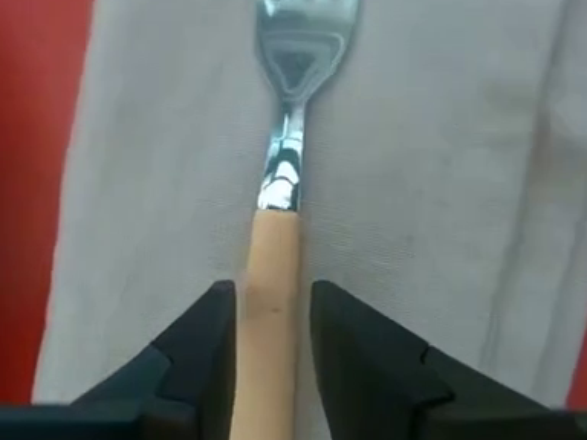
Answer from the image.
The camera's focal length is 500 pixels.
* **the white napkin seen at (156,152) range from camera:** 113 millimeters
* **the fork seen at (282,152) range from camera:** 108 millimeters
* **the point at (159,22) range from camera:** 112 millimeters
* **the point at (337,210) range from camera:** 108 millimeters
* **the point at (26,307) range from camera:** 133 millimeters
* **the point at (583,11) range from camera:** 103 millimeters
